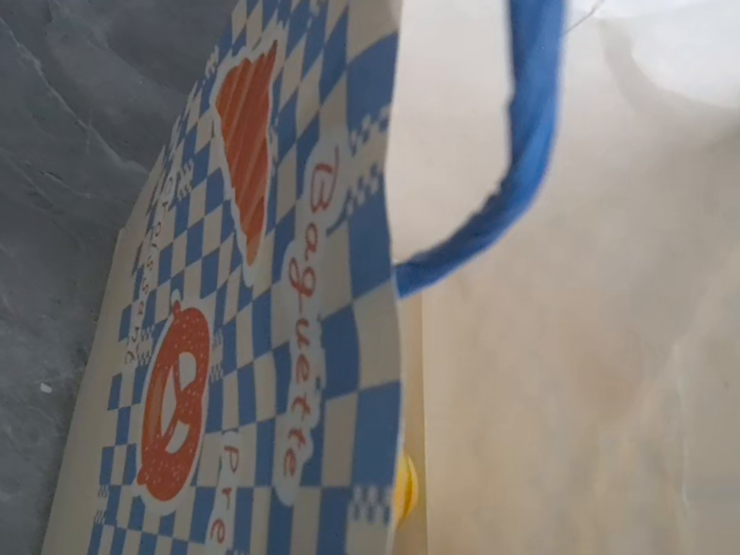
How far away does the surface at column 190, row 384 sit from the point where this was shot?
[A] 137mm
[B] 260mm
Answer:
A
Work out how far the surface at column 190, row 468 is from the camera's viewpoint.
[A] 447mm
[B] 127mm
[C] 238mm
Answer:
B
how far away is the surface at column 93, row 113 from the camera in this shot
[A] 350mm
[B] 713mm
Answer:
A
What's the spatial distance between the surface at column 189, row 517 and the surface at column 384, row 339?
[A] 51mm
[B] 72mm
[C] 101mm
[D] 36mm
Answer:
B
